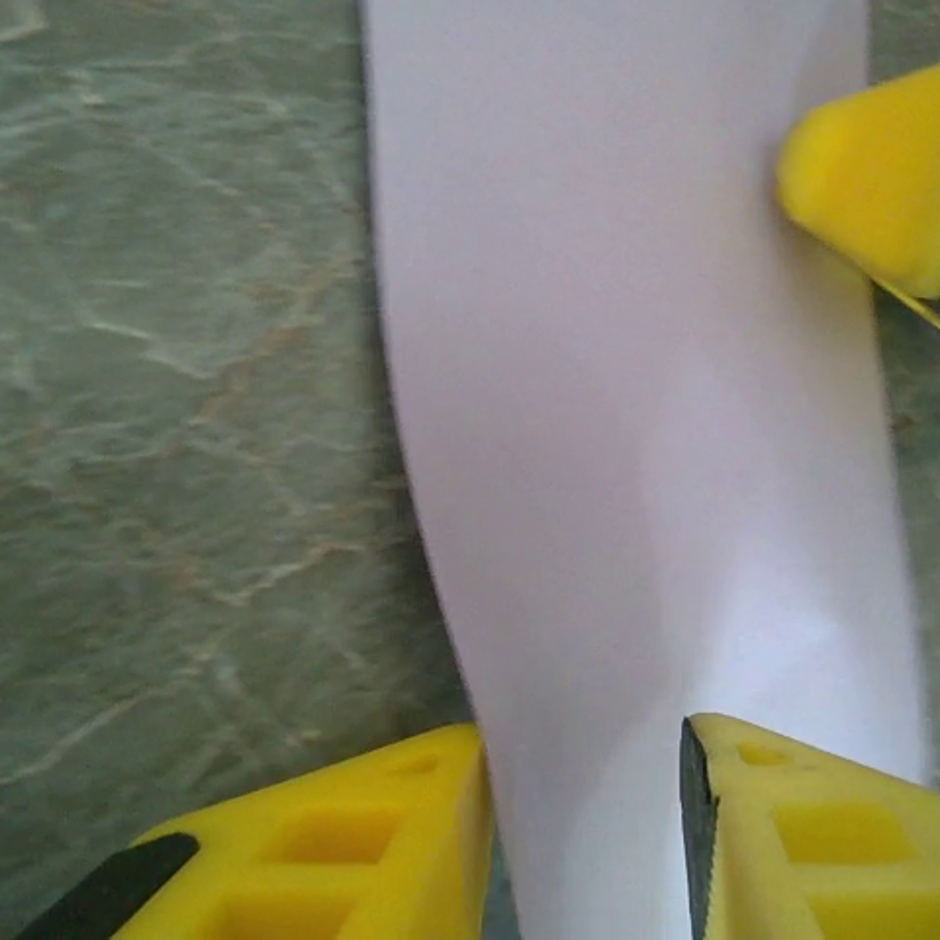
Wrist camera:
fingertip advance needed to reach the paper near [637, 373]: 44 millimeters
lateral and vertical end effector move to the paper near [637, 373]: right by 7 millimeters, up by 34 millimeters
